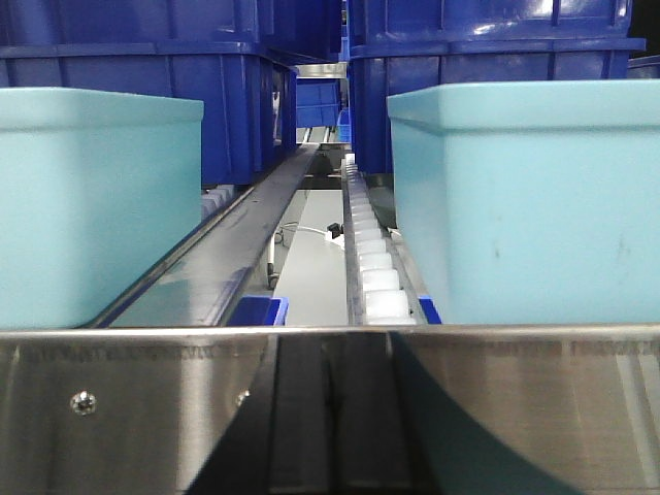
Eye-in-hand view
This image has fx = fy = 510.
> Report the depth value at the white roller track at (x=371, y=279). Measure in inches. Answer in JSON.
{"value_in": 12.8}
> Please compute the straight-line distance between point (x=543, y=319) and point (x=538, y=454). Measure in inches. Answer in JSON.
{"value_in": 2.2}
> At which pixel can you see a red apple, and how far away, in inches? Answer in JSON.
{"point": null, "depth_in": null}
